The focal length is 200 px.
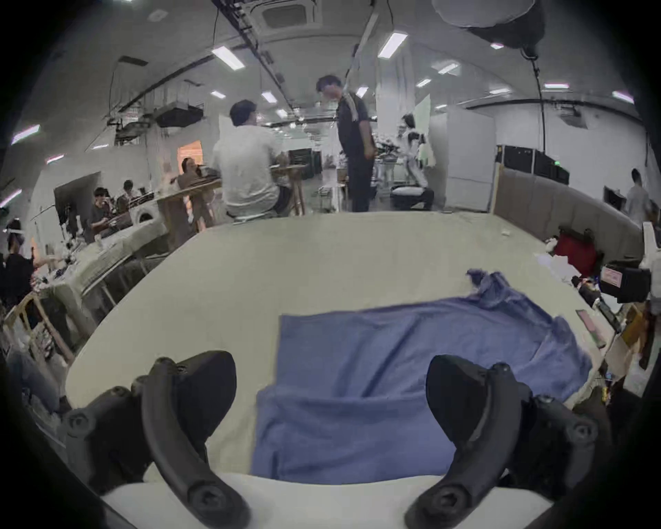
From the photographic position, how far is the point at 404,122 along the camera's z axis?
2376 millimetres

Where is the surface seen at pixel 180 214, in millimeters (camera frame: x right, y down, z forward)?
(-2021, -676, 2069)

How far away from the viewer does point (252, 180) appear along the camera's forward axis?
3.928 ft

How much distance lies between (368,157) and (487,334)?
160.8cm

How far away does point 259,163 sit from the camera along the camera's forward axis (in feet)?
3.848

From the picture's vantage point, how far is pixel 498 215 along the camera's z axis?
39.79 inches

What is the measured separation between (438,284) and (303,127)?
322.46 inches

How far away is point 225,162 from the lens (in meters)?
1.124

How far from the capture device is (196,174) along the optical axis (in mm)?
1941

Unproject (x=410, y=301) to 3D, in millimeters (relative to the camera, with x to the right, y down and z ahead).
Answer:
(182, 85, 424)

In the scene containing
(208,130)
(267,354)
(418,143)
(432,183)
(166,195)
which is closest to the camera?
(267,354)

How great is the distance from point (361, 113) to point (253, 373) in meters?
1.869

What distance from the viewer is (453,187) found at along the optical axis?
8.821 feet

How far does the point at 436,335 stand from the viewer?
329mm

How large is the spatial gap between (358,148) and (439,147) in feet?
7.532

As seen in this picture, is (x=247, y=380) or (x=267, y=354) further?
(x=267, y=354)

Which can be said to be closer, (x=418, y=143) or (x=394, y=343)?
(x=394, y=343)

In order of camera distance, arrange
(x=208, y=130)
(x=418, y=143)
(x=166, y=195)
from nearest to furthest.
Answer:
1. (x=166, y=195)
2. (x=418, y=143)
3. (x=208, y=130)

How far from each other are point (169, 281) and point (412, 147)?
313.6 cm

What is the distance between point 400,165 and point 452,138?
117.0 cm

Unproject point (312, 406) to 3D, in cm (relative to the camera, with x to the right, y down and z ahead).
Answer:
(-2.7, 20.3, 23.4)

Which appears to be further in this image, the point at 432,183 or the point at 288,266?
the point at 432,183

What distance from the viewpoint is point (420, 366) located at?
27.5cm
